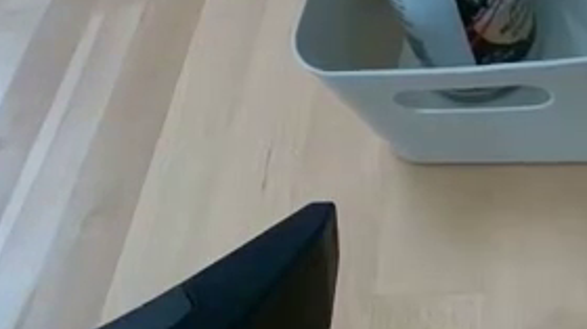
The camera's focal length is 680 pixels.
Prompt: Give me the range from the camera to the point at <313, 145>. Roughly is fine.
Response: 14 inches

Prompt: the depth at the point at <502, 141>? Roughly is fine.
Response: 10 inches

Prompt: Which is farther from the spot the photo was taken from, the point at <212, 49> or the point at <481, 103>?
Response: the point at <212, 49>

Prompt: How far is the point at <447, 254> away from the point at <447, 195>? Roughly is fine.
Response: 1 inch

